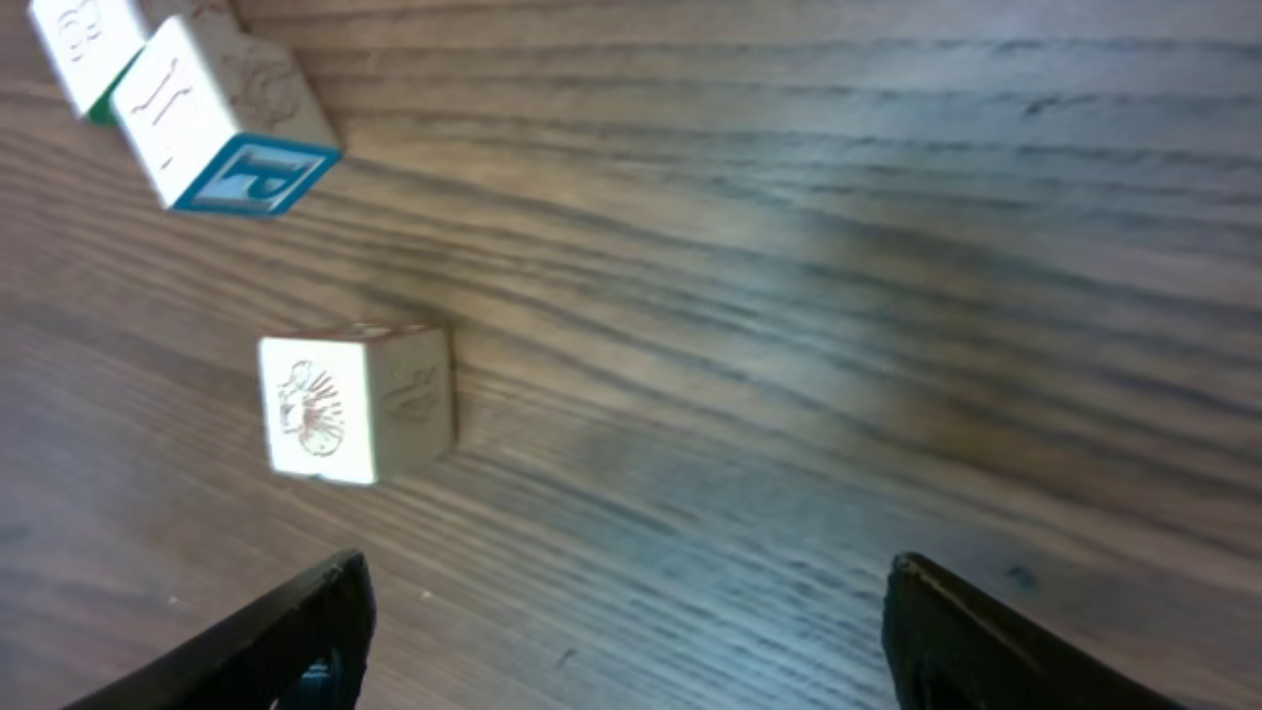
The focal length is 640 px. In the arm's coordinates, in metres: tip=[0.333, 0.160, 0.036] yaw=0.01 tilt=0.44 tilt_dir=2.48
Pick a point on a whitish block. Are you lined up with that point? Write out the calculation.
Whitish block: pixel (93, 30)
Going straight down, the gripper lands at: (699, 483)
Error right in the image ≈ -0.137 m
Error up in the image ≈ 0.099 m
Image right, in the arm's axes = (cos(yaw), sin(yaw)) = (cos(0.01), sin(0.01)) = (1.000, 0.010)
Image up, in the arm's axes = (-sin(yaw), cos(yaw)) = (-0.010, 1.000)
Move = error right × image right + error up × image up = -0.137 × (1.000, 0.010) + 0.099 × (-0.010, 1.000) = (-0.138, 0.098) m
Goal = tip + move = (0.333, 0.160) + (-0.138, 0.098) = (0.195, 0.258) m
Distance to move = √((-0.138)² + 0.098²) = 0.169 m
Lined up (within 0.02 m)? 0.169 ≥ 0.02, so no
